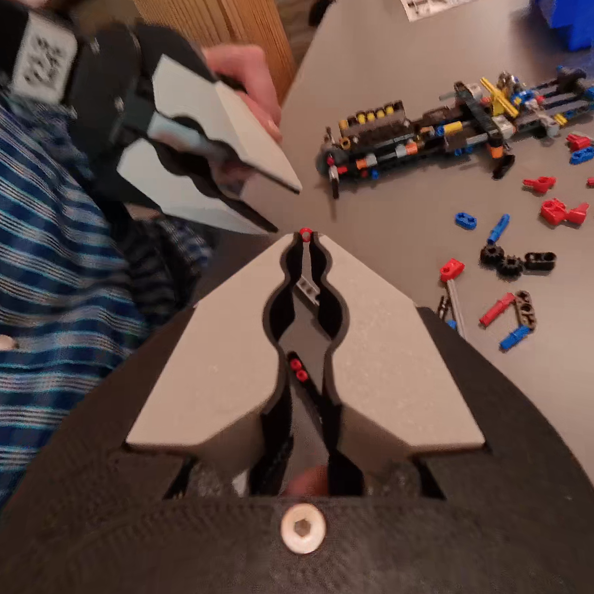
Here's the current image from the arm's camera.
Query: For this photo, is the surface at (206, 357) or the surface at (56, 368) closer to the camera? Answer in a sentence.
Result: The surface at (206, 357) is in front.
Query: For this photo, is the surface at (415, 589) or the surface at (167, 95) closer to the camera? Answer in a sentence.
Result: The surface at (415, 589) is in front.
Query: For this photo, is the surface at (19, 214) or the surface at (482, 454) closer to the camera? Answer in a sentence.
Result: The surface at (482, 454) is in front.
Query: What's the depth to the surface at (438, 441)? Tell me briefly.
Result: 6.5cm or so.
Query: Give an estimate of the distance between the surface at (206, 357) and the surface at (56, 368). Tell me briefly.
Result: 20.1cm or so.
